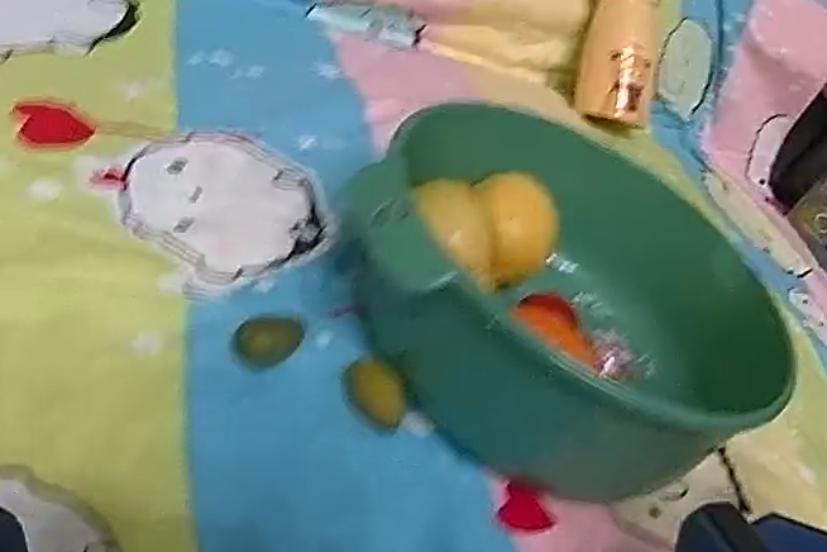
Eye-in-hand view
The width across the green bowl works out to 16.7 centimetres.
The depth of the green bowl is 40.4 centimetres.
